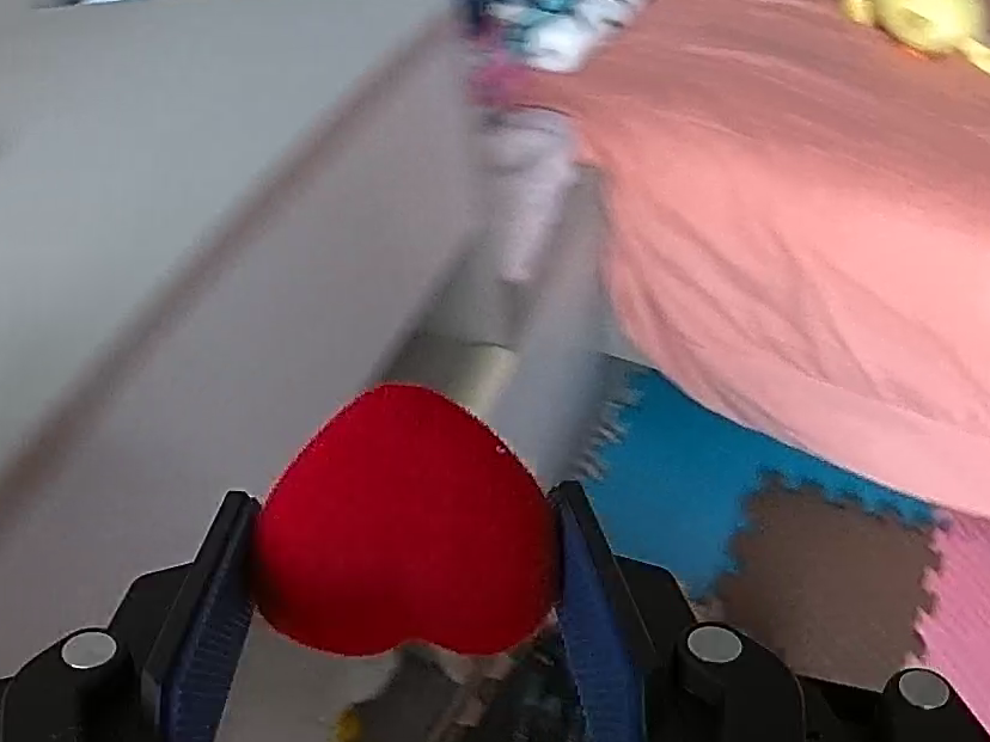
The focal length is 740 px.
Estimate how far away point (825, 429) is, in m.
0.81
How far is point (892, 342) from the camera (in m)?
0.68
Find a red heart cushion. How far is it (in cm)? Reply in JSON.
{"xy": [403, 519], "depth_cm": 10.5}
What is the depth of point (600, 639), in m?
0.08
